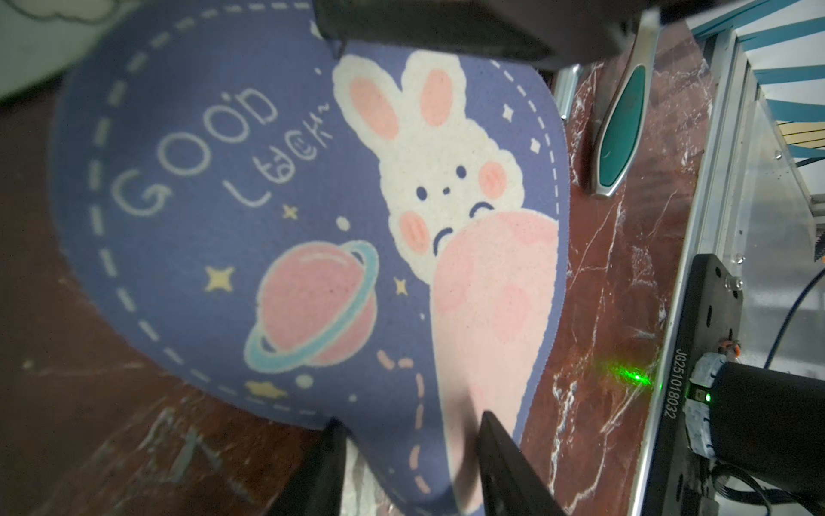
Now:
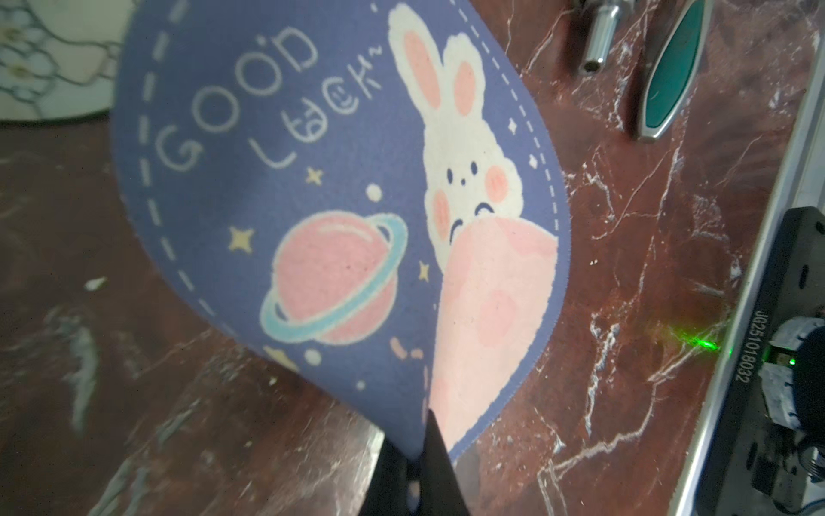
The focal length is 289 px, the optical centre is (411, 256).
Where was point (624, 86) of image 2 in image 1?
[578, 140]
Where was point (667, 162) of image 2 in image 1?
[612, 215]
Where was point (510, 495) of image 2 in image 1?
out of view
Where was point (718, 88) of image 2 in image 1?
[648, 146]
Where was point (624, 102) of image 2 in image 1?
[578, 157]
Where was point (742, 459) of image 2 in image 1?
[673, 492]
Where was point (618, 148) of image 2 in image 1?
[574, 203]
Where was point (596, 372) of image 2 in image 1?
[558, 435]
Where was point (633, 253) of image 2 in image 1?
[587, 308]
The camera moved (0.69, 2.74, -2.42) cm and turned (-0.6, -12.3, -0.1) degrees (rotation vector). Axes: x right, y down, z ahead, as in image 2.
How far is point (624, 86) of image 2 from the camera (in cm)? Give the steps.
Same point in image 1: (578, 140)
Lens distortion: small, but non-square pixels can throw off triangulation
Depth by eye ≈ 16.3 cm
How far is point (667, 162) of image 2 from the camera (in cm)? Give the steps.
Same point in image 1: (612, 215)
Lens distortion: small
Without the rotation = (612, 215) rotated by (0.6, 12.3, 0.1) degrees = (723, 204)
Parallax in x = 723 - 667 = 56 px
Pixels from centre = 723 - 411 = 312 px
Depth = (focal length * move right - pixels from centre * move ahead) / parallax = (289 * 0.69 - 312 * (-2.42)) / 56 = (199.41 - (-755.04)) / 56 = 954.45 / 56 = 17.0 cm
